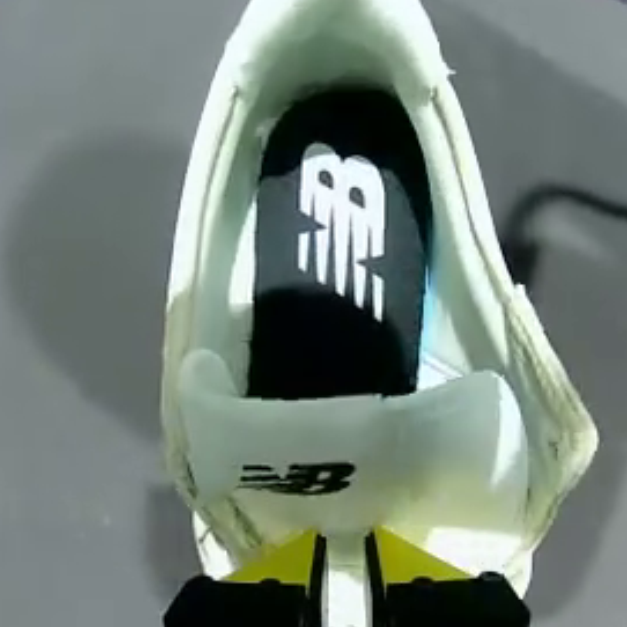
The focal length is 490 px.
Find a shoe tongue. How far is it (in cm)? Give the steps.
Pixel: (436, 456)
Opposite edges: (188, 440), (525, 465)
Size in pixels = √((525 − 188)² + (465 − 440)²) = 338 px
Physical size ≈ 7.7 cm
Depth = focal length × physical size / size in pixels = 490 × 7.7 / 338 = 11.2 cm
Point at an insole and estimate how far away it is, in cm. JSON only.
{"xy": [343, 227], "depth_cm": 15.8}
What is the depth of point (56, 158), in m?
0.19
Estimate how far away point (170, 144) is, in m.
0.19
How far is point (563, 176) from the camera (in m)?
0.21
